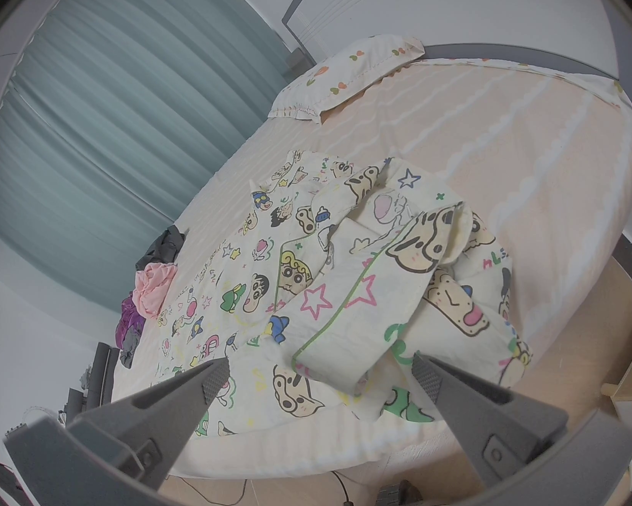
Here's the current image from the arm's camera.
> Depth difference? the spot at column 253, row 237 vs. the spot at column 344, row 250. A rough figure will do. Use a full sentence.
How much farther the spot at column 253, row 237 is than the spot at column 344, row 250 from the camera: 137 millimeters.
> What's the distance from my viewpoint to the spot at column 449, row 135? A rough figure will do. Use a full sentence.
The spot at column 449, row 135 has a depth from the camera of 198 millimeters.
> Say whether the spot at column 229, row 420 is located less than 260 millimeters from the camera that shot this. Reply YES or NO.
YES.
